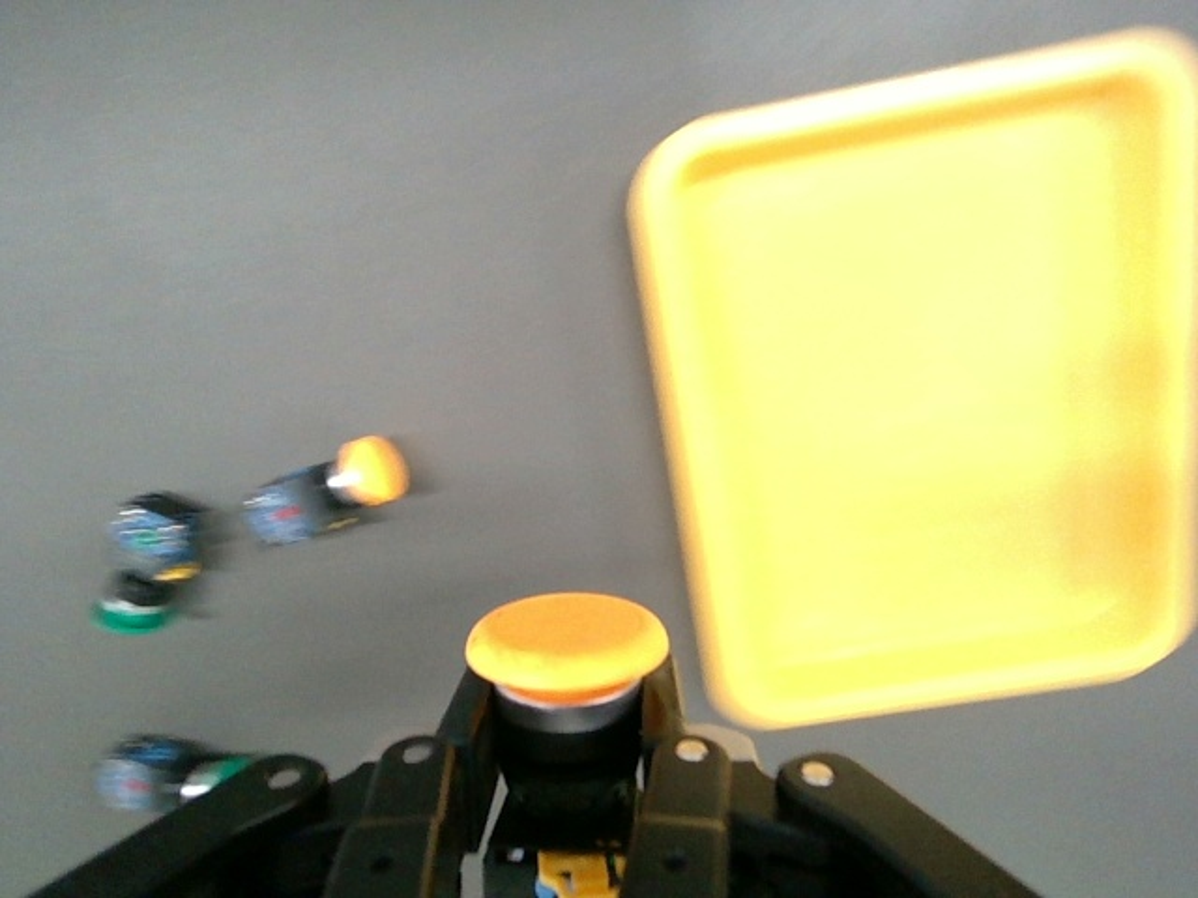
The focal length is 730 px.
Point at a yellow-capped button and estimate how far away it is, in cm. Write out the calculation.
Pixel: (566, 653)
Opposite edges: (465, 650), (669, 650)
Size in the image = 669 - 465 = 204 px
True size: about 4.0 cm
Depth = focal length * true size / size in the image = 730 * 4.0 / 204 = 14.3 cm
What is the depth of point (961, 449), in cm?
40.4
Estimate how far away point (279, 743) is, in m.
0.47
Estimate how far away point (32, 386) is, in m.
0.41
